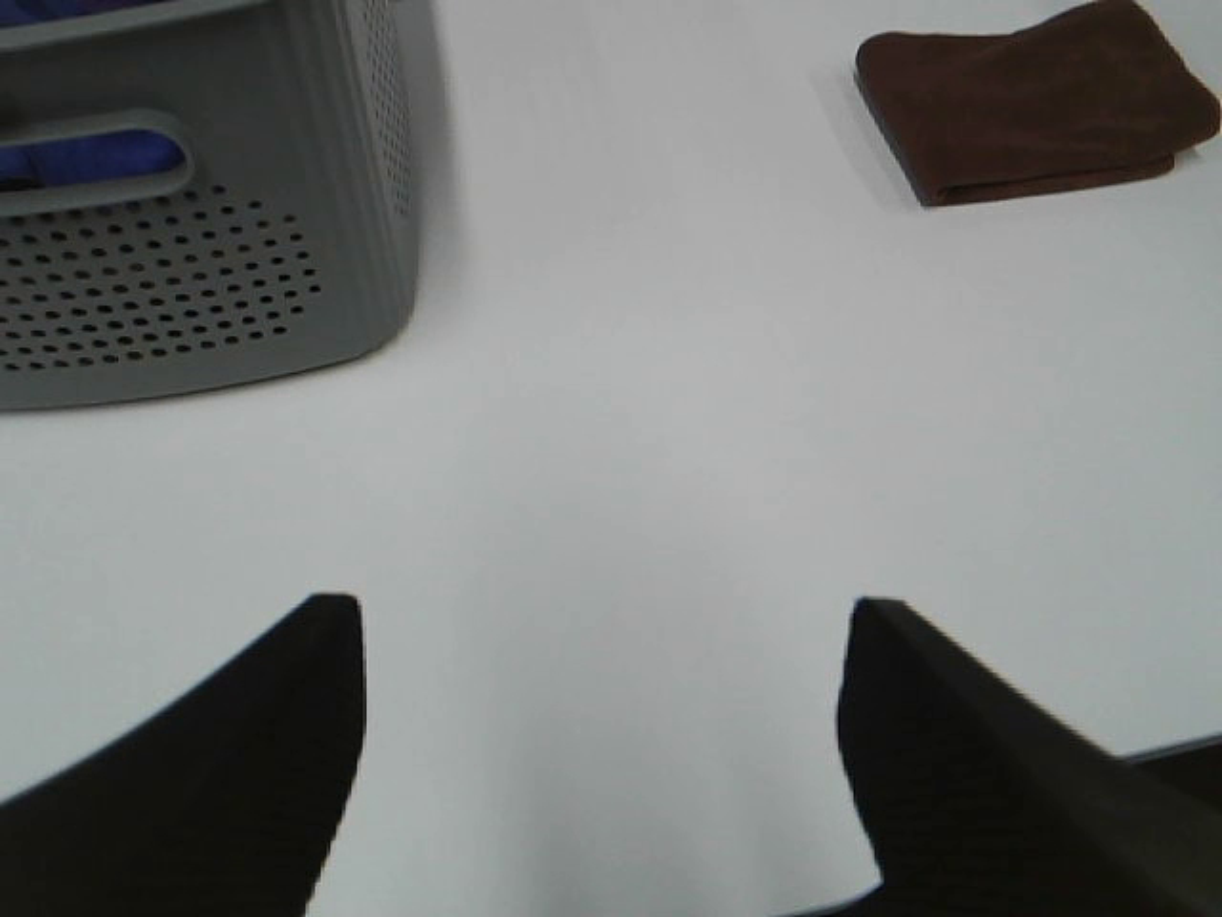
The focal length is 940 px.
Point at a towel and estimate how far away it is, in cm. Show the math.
Position in the image: (1041, 100)
Endpoints: (878, 127), (1197, 78)
Apparent size = √((1197 − 878)² + (127 − 78)²) = 323 px
Real size ≈ 20.4 cm
Depth = focal length × real size ÷ apparent size = 940 × 20.4 ÷ 323 = 59.4 cm
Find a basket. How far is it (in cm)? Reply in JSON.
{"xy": [193, 213], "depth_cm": 35.9}
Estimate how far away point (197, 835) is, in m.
0.074
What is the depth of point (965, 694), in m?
0.092
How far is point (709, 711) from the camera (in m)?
0.360
